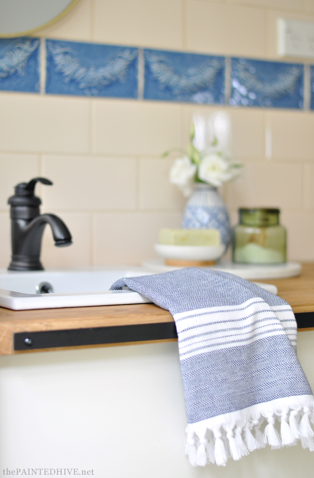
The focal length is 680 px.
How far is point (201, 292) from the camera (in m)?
0.98
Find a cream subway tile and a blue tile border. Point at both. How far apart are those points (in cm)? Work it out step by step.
Cream subway tile: pixel (89, 183), depth ≈ 139.7 cm
Blue tile border: pixel (91, 69), depth ≈ 138.8 cm
Offset in the image plane ≈ 23.3 cm
Depth offset = 139.7 - 138.8 = 0.9 cm
Distance = sqrt(offset in the image plane^2 + depth offset^2) = sqrt(23.3^2 + 0.9^2) = 23.3 cm
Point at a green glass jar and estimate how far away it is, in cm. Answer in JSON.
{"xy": [259, 237], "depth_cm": 131.8}
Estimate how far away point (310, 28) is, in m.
1.52
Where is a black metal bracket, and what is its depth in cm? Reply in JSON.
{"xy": [94, 336], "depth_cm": 92.5}
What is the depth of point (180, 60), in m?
1.45
